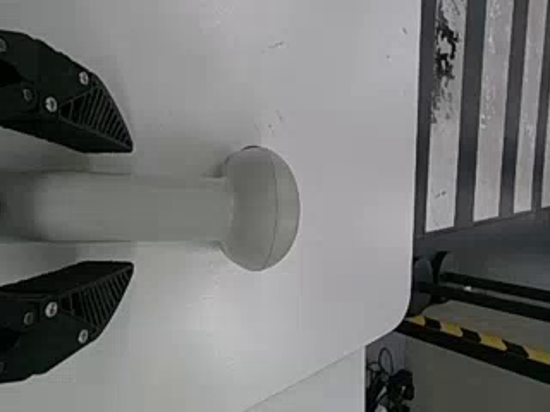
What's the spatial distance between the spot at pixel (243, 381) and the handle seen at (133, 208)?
approx. 0.17 metres

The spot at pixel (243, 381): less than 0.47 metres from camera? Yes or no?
yes

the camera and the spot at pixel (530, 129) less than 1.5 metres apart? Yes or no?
no

